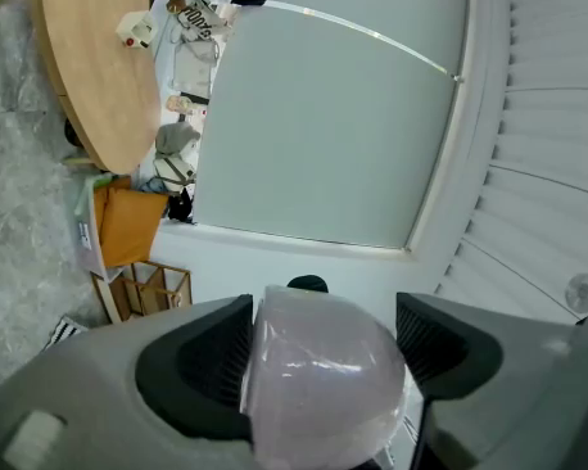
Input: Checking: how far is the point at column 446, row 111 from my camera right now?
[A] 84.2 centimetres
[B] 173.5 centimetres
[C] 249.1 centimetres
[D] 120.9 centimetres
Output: D
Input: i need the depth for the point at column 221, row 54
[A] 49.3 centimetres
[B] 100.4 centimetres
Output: B
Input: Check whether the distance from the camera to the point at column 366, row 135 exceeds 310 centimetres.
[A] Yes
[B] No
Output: B
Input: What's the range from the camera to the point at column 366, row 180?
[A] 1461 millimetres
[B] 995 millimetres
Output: A
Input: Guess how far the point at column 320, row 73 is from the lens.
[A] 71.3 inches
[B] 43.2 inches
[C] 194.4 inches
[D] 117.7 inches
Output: B
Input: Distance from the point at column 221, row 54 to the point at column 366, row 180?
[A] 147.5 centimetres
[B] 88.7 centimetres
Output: A
